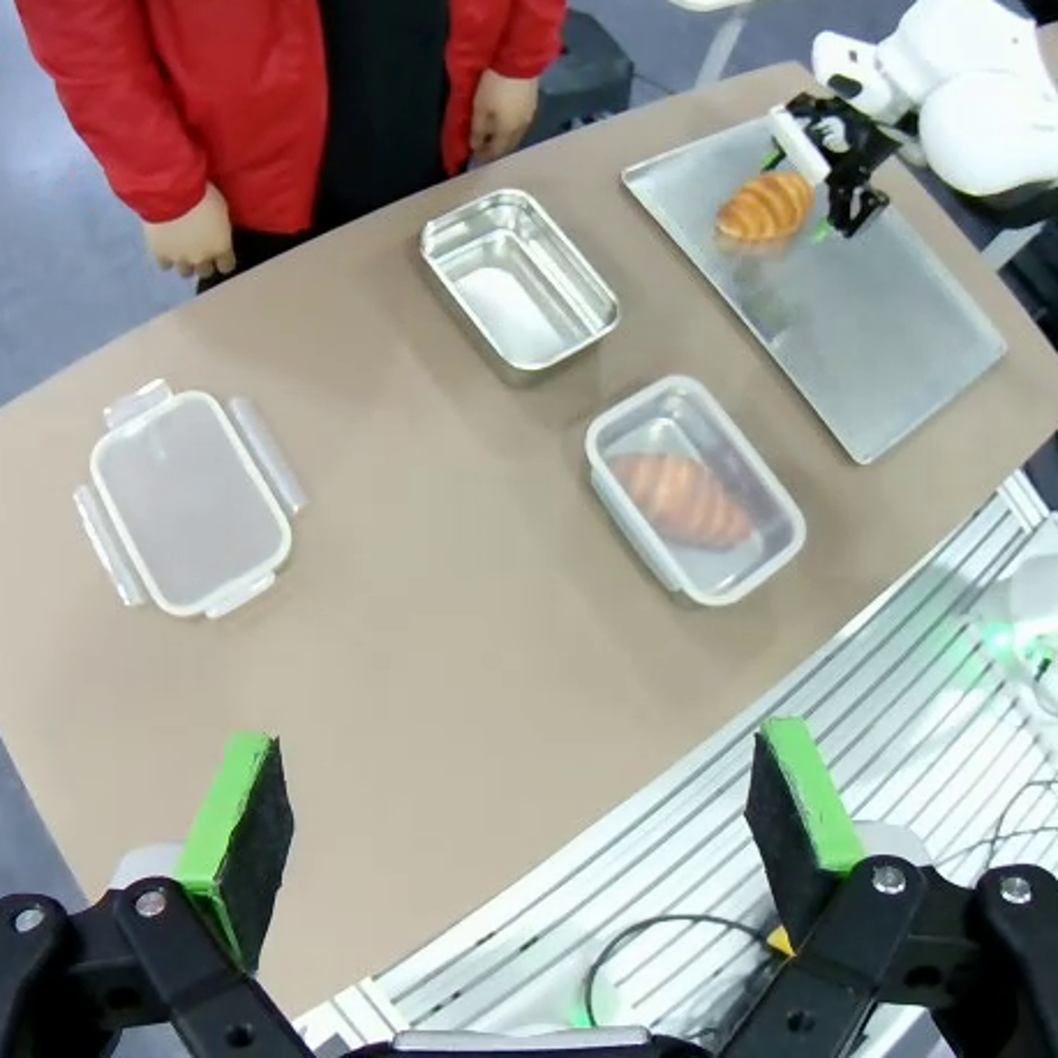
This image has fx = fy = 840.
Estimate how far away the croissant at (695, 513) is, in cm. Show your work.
Actual span ≈ 11.7 cm
Opposite edges: (638, 455), (729, 547)
Apparent span = √((729 − 638)² + (547 − 455)²) = 129 px
Distance from the camera = focal length × actual span / apparent span = 840 × 11.7 / 129 = 76.2 cm
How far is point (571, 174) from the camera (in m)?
0.862
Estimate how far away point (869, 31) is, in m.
2.447
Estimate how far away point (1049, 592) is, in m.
0.851
